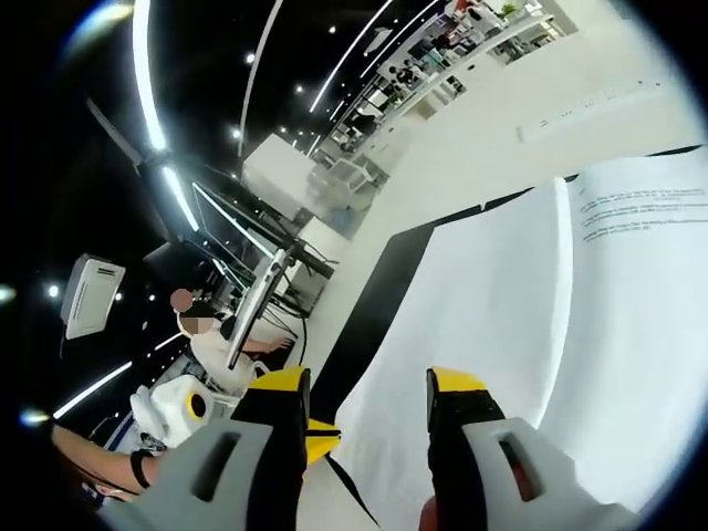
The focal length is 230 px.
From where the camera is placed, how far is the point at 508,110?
0.947ft

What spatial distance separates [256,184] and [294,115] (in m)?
1.689

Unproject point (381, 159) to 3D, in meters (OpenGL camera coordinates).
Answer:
(0.218, 1.316, -2.557)

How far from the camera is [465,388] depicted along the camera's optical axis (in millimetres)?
81

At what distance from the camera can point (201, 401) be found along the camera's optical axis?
155 millimetres

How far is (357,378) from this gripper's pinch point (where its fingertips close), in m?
0.125

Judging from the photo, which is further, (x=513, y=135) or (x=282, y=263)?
(x=282, y=263)

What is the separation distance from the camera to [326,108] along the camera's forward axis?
13.389 ft

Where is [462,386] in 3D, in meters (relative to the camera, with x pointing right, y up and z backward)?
(0.042, -0.048, -0.083)

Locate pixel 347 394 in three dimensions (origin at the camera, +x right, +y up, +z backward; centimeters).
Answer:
(-1.6, -13.6, -23.1)

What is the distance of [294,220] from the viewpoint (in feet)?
14.600

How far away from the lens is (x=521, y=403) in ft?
0.294

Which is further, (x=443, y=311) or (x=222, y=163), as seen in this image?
(x=222, y=163)

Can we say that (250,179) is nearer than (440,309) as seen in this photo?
No

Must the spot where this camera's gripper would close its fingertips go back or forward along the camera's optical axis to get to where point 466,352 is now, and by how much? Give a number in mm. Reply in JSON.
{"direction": "forward", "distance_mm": 22}

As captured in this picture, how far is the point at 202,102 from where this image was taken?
1933 millimetres

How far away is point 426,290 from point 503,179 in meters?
0.159

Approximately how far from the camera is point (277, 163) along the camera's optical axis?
13.056 feet

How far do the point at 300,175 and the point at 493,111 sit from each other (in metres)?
4.266

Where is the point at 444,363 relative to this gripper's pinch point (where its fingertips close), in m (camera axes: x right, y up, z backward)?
(0.057, -0.008, -0.033)

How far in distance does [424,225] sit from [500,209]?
0.434 ft

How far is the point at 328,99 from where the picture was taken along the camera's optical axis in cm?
396.8

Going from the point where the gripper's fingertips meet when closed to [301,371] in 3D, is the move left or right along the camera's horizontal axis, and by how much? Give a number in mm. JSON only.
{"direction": "left", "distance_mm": 32}

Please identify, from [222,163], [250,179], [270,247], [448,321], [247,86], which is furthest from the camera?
[250,179]

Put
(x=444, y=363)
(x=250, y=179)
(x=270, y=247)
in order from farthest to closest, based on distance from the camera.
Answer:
(x=250, y=179), (x=270, y=247), (x=444, y=363)

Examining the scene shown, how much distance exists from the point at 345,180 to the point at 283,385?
3.421 meters

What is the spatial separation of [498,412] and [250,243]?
482 mm
